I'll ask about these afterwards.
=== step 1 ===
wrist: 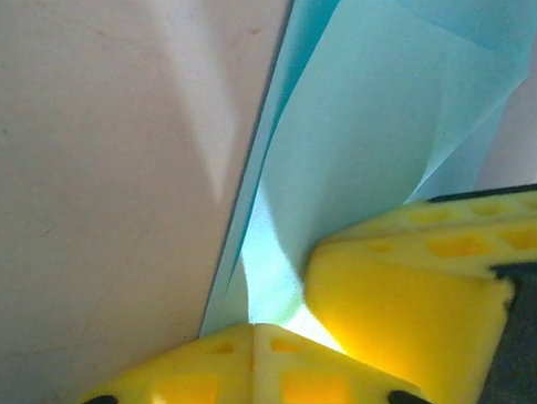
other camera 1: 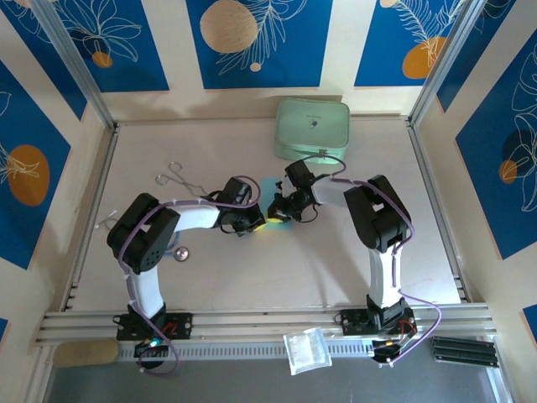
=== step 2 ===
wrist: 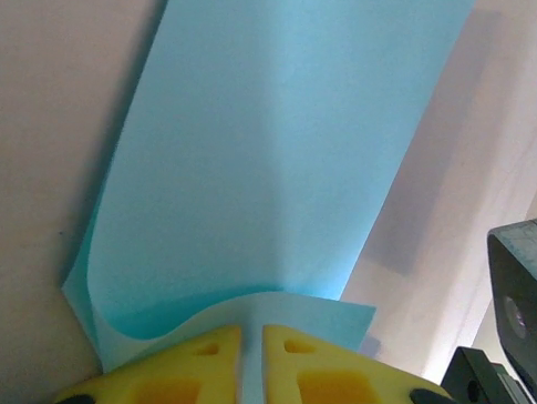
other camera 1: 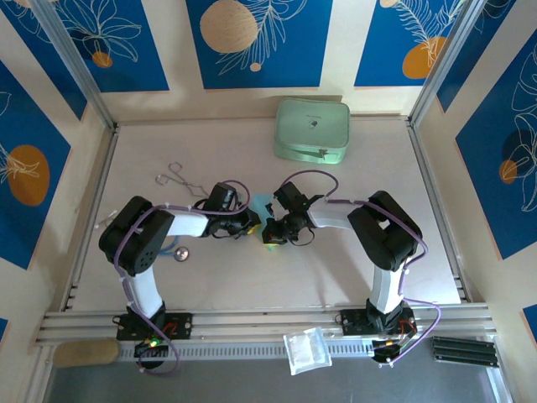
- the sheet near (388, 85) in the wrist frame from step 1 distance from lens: 9 cm
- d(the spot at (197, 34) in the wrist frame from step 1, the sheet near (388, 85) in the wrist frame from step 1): 5 cm
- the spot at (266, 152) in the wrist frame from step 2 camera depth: 8 cm
